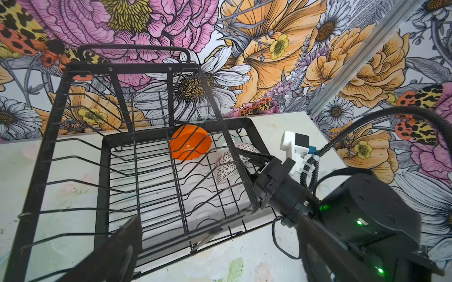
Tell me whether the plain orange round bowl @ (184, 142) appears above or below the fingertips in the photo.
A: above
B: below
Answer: A: above
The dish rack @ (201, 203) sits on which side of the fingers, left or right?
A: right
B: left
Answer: B: left
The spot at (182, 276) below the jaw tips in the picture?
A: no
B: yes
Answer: B: yes
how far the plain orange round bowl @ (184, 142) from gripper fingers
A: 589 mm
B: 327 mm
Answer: B: 327 mm
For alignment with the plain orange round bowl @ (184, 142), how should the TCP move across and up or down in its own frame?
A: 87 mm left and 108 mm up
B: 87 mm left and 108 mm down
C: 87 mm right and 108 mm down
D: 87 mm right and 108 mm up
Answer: B: 87 mm left and 108 mm down
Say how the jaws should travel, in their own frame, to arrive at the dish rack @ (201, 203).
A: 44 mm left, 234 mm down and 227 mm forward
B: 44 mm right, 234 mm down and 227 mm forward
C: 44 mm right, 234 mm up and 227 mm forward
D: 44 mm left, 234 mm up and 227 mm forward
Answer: A: 44 mm left, 234 mm down and 227 mm forward
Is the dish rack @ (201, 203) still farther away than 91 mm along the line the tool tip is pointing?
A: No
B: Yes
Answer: B: Yes
